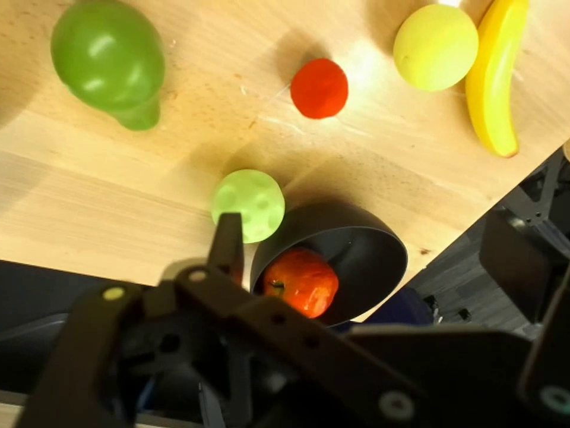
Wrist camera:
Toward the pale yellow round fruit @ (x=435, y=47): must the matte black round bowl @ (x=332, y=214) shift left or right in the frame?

Right

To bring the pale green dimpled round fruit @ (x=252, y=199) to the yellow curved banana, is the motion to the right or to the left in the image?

Right

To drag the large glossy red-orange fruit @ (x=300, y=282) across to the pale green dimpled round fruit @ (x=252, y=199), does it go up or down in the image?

Up

